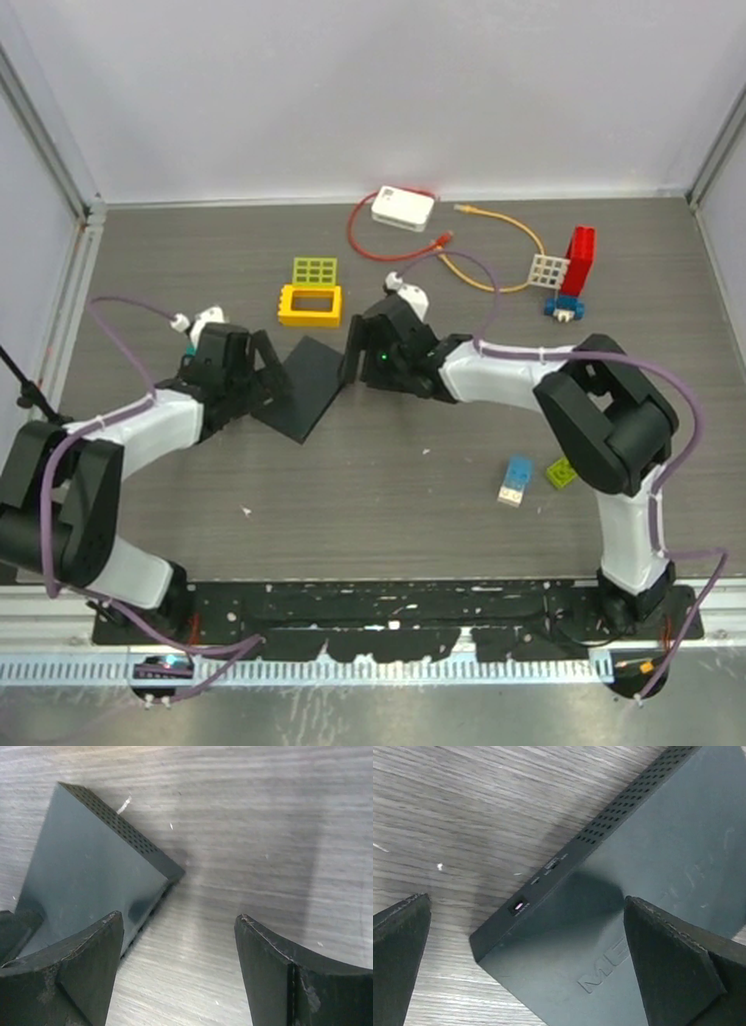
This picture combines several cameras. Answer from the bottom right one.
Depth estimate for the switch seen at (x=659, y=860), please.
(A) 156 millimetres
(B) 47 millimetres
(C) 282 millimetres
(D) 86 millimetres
A
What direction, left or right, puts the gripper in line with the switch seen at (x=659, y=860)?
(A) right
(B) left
A
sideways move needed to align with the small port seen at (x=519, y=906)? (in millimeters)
3 millimetres to the left
